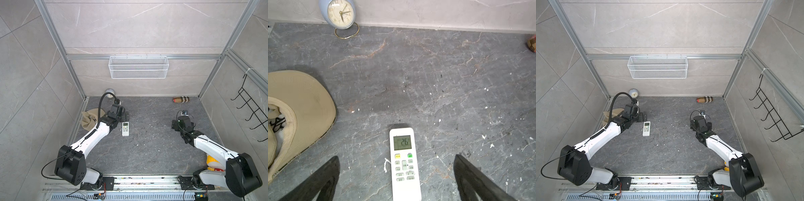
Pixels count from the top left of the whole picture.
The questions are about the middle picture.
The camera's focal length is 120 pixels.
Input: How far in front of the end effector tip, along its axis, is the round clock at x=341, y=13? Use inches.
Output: The forward offset of the round clock at x=341, y=13 from the gripper's fingertips along the approach axis is 12.3 in.
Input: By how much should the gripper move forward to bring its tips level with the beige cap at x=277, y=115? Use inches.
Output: Along the gripper's pointing direction, the beige cap at x=277, y=115 lies ahead of the fingertips by 5.9 in.
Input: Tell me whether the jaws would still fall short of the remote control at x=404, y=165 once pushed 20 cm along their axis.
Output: No.
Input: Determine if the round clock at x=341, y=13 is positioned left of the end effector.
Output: Yes.
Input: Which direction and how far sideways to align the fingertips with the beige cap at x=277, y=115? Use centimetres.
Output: The side offset from the fingertips to the beige cap at x=277, y=115 works out to 25.9 cm to the left.
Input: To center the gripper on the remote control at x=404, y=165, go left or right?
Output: The remote control at x=404, y=165 lies to the gripper's right.
